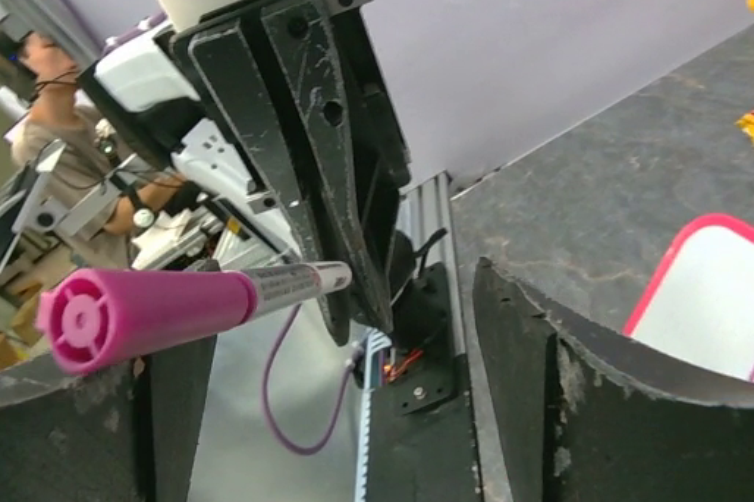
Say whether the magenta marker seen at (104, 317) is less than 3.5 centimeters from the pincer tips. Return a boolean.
False
